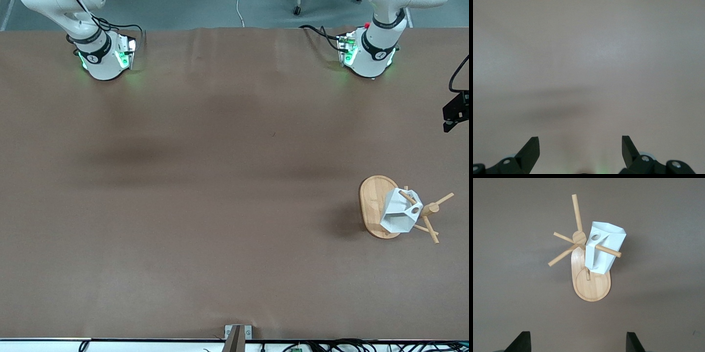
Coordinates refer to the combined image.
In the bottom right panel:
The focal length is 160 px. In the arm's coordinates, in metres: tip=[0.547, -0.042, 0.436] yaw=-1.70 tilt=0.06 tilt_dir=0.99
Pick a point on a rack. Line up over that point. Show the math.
Rack: at (591, 287)
Where the gripper would land: (592, 290)
Gap right in the image ≈ -0.004 m
Gap up in the image ≈ 0.010 m
Image right, in the arm's axes = (cos(yaw), sin(yaw)) = (cos(-1.70), sin(-1.70)) = (-0.129, -0.992)
Image up, in the arm's axes = (-sin(yaw), cos(yaw)) = (0.992, -0.129)
Move = gap right × image right + gap up × image up = -0.004 × (-0.129, -0.992) + 0.010 × (0.992, -0.129) = (0.010, 0.003) m
New position = tip + move = (0.547, -0.042) + (0.010, 0.003) = (0.557, -0.039) m
Distance to move = √(0.010² + 0.003²) = 0.010 m
Already lined up (within 0.02 m)? 0.010 < 0.02, so yes
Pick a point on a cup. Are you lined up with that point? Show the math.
Cup: at (600, 262)
Where the gripper would land: (592, 290)
Gap right in the image ≈ 0.027 m
Gap up in the image ≈ 0.089 m
Image right, in the arm's axes = (cos(yaw), sin(yaw)) = (cos(-1.70), sin(-1.70)) = (-0.129, -0.992)
Image up, in the arm's axes = (-sin(yaw), cos(yaw)) = (0.992, -0.129)
Move = gap right × image right + gap up × image up = 0.027 × (-0.129, -0.992) + 0.089 × (0.992, -0.129) = (0.085, -0.038) m
New position = tip + move = (0.547, -0.042) + (0.085, -0.038) = (0.632, -0.080) m
Distance to move = √(0.085² + (-0.038)²) = 0.093 m
Lined up (within 0.02 m)? 0.093 ≥ 0.02, so no
